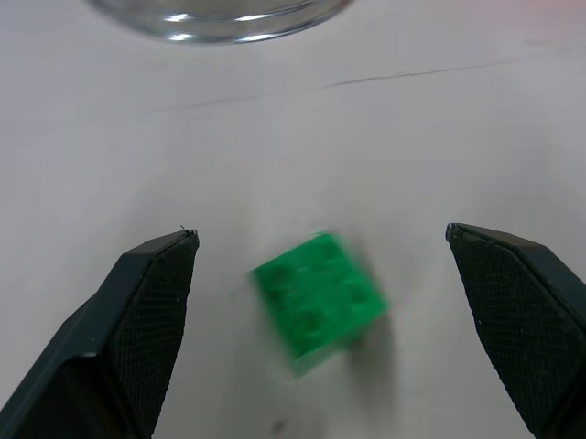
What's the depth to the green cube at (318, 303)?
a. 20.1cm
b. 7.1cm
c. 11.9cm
c. 11.9cm
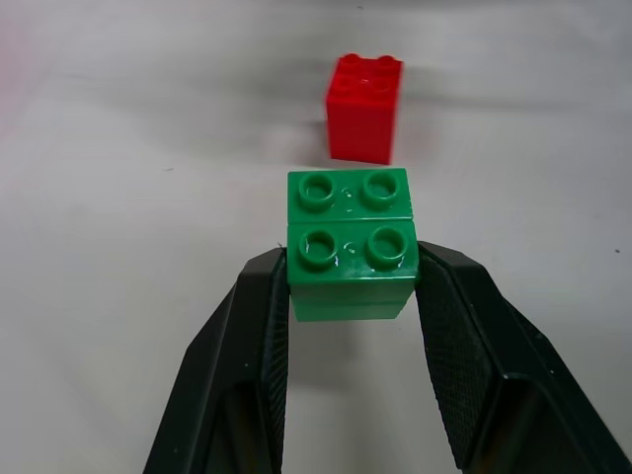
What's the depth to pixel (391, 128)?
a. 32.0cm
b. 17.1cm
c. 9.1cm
b. 17.1cm
